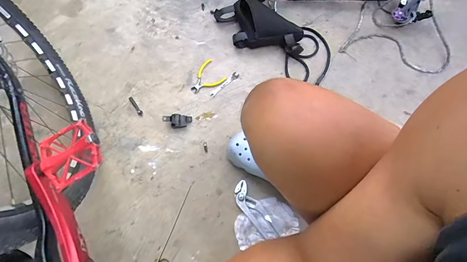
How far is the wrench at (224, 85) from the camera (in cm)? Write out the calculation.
Opposite edges: (211, 96), (238, 73)
True size parallel to the image plane ≈ 11.4 cm
Size in the image = √((238 − 211)² + (96 − 73)²) = 35 px
Focal length ≈ 280 px
Depth = focal length × true size / size in the image = 280 × 11.4 / 35 = 91.2 cm
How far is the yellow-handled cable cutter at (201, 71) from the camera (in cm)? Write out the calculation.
Opposite edges: (191, 90), (227, 78)
True size parallel to the image plane ≈ 12.3 cm
Size in the image = √((227 − 191)² + (90 − 78)²) = 38 px
Depth = focal length × true size / size in the image = 280 × 12.3 / 38 = 90.6 cm
